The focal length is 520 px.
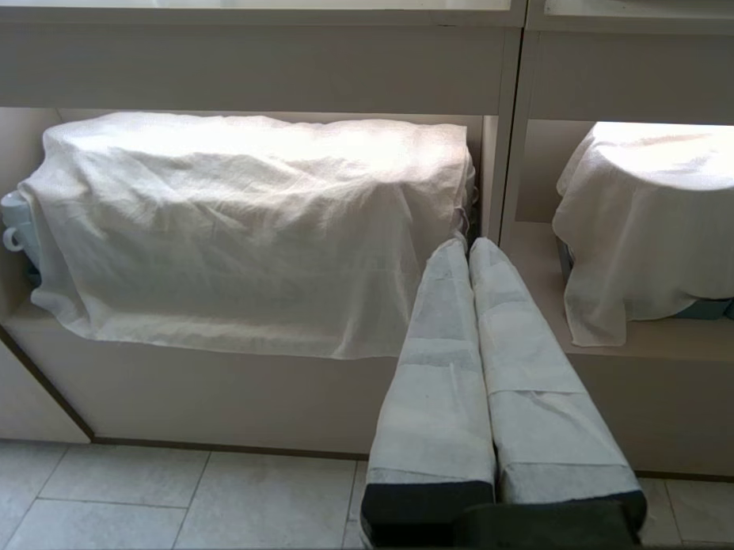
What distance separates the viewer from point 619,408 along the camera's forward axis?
2.857ft

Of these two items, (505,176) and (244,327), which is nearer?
(505,176)

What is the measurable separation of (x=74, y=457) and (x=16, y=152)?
2.202 feet

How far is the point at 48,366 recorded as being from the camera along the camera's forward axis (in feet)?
3.384

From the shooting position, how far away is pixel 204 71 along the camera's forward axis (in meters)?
0.564

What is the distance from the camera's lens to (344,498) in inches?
42.19

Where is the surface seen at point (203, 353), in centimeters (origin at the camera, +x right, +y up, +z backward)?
(-27.8, -13.6, -92.3)

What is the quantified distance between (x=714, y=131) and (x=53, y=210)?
41.97 inches

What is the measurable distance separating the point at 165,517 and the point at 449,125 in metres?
0.957

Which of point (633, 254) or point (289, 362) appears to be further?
point (289, 362)

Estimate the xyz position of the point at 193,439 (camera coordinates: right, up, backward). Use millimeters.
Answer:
(-369, -355, -1147)

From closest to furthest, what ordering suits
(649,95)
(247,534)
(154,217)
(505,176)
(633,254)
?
(649,95) < (505,176) < (633,254) < (154,217) < (247,534)

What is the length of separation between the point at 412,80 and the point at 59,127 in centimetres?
74.9

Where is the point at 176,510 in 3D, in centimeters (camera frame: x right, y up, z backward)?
(-38.7, -48.6, -109.5)

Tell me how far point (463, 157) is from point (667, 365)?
1.542 feet

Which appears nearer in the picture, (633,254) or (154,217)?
(633,254)

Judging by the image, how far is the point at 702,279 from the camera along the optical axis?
0.751 metres

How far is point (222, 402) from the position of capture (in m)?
1.028

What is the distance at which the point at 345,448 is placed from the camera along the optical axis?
1.090m

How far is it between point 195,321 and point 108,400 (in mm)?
337

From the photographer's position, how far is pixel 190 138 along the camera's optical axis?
93.4 centimetres

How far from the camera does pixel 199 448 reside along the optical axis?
117.5 cm

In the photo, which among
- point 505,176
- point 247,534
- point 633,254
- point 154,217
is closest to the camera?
point 505,176
